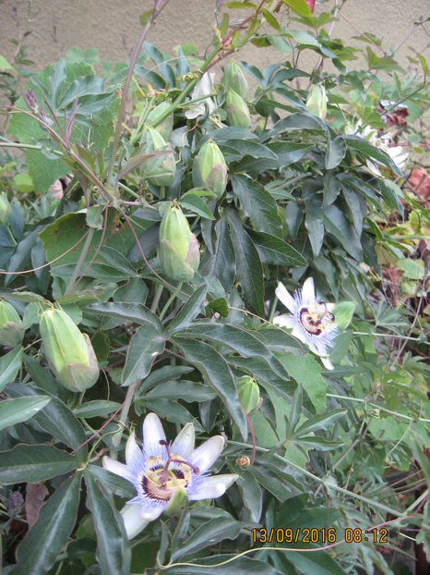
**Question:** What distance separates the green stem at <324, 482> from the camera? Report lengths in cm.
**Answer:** The distance between the lens and the green stem at <324, 482> is 47.9 centimetres.

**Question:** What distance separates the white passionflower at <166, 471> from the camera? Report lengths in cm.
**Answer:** The distance between the lens and the white passionflower at <166, 471> is 41.3 centimetres.

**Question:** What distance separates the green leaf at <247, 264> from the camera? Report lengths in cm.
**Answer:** The distance between the lens and the green leaf at <247, 264> is 49.6 centimetres.

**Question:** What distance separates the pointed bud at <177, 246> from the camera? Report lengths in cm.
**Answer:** The distance between the lens and the pointed bud at <177, 246> is 43.1 centimetres.

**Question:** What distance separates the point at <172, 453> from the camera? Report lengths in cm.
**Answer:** The distance between the lens and the point at <172, 453> is 43.4 centimetres.

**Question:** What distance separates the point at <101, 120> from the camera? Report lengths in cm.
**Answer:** The distance between the lens and the point at <101, 120> is 52.2 centimetres.

